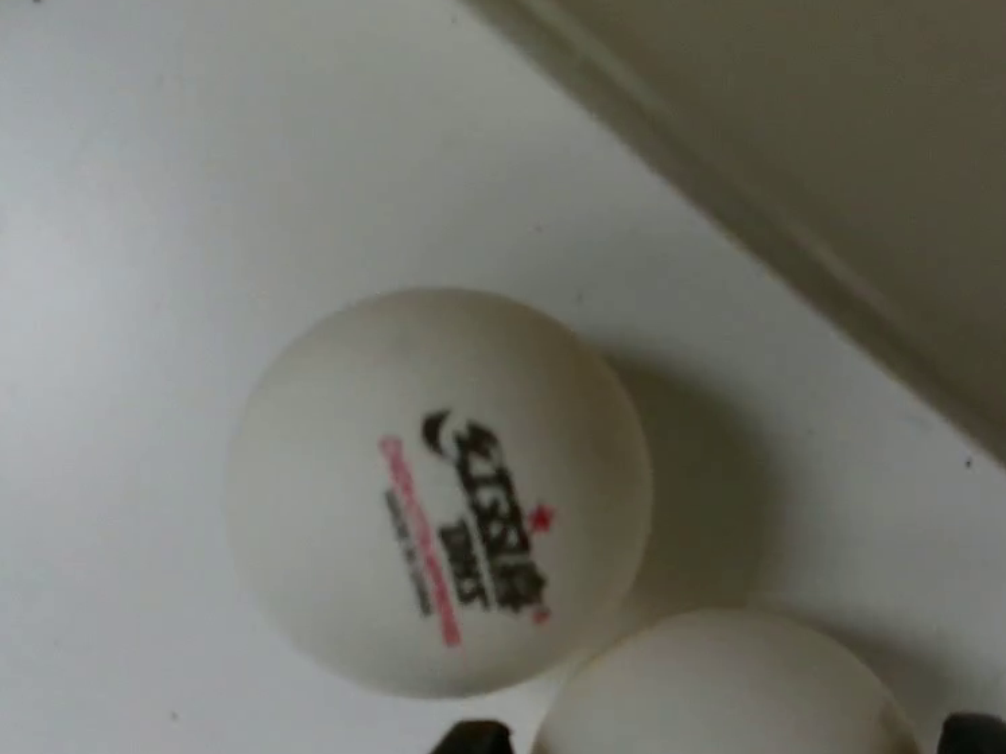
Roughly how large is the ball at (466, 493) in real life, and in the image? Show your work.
Actual size ≈ 3.8 cm
Endpoints: (225, 493), (651, 493)
Size in pixels = 651 − 225 = 426 px
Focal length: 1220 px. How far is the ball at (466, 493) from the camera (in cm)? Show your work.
Depth = focal length × actual size ÷ size in pixels = 1220 × 3.8 ÷ 426 = 10.9 cm
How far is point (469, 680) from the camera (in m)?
0.107
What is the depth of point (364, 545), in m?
0.101
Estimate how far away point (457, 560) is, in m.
0.102
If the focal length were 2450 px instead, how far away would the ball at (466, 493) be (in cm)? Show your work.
Depth = focal length × actual size ÷ size in pixels = 2450 × 3.8 ÷ 426 = 21.9 cm
